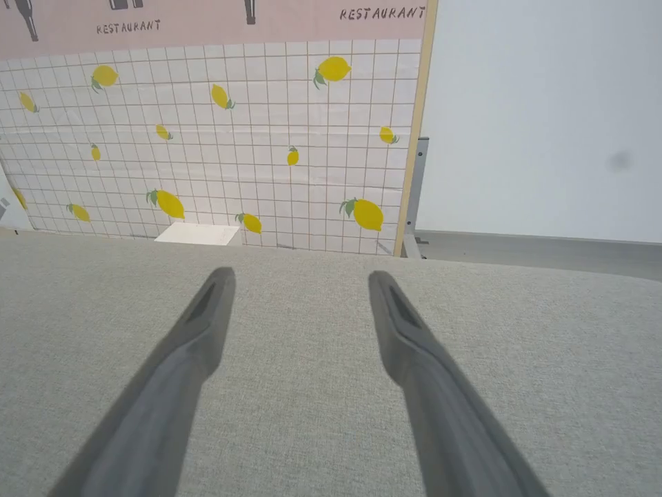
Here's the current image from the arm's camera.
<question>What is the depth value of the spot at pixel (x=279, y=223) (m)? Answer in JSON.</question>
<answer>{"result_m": 0.897}</answer>
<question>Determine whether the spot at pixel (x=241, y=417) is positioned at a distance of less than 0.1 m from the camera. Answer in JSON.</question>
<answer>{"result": false}</answer>
